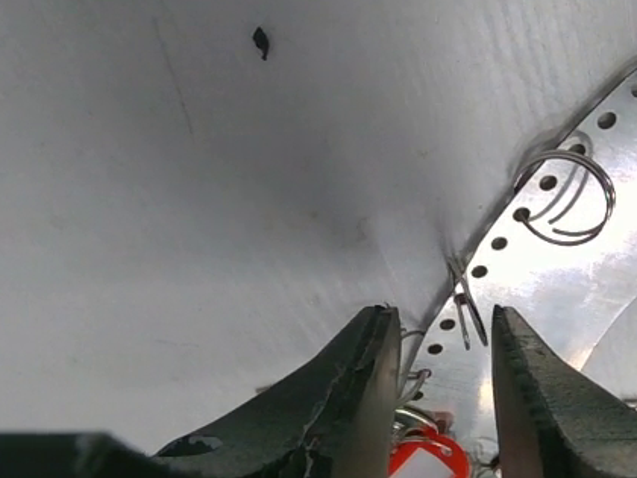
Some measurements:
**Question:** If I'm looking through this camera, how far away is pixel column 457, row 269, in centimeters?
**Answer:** 16.0 centimeters

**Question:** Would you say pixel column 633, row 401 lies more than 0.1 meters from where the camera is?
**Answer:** yes

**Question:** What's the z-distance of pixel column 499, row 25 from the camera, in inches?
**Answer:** 4.9 inches

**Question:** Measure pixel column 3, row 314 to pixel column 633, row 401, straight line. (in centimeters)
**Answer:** 17.4 centimeters

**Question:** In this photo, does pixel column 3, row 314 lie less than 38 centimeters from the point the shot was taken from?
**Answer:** yes

